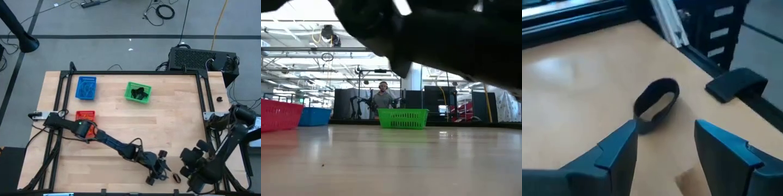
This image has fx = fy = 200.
The estimated depth of the spot at pixel (534, 192) from the camera is 36 mm.
The estimated depth of the spot at pixel (699, 37) from the camera is 385 mm.
The estimated depth of the spot at pixel (585, 189) from the camera is 41 mm.
The estimated depth of the spot at pixel (632, 23) from the camera is 309 mm.
The estimated depth of the spot at pixel (781, 87) from the camera is 1318 mm.
The estimated depth of the spot at pixel (666, 2) from the camera is 256 mm.
From the lens, the spot at pixel (611, 19) is about 301 mm away.
